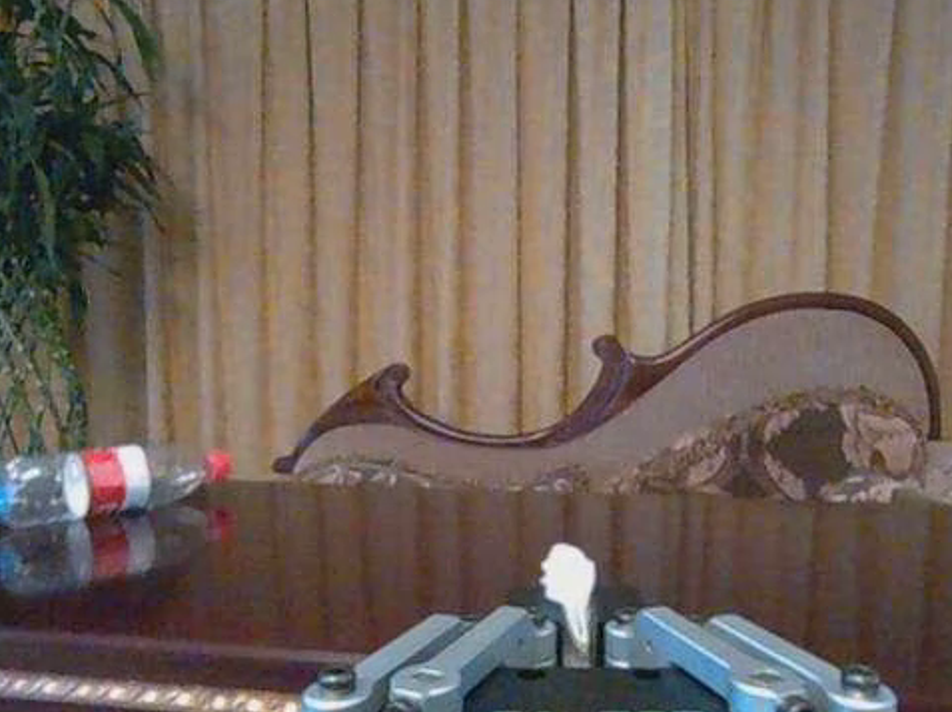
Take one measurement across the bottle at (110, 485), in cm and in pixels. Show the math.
Actual size ≈ 5.8 cm
Edge pixels: (106, 449), (114, 510)
Apparent size = √((114 − 106)² + (510 − 449)²) = 62 px
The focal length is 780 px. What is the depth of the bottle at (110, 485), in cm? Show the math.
Depth = focal length × actual size / apparent size = 780 × 5.8 / 62 = 73.0 cm
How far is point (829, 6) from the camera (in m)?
2.352
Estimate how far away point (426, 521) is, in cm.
71.0
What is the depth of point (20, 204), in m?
1.972
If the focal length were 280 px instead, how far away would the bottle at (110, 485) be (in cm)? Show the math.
Depth = focal length × actual size / apparent size = 280 × 5.8 / 62 = 26.2 cm
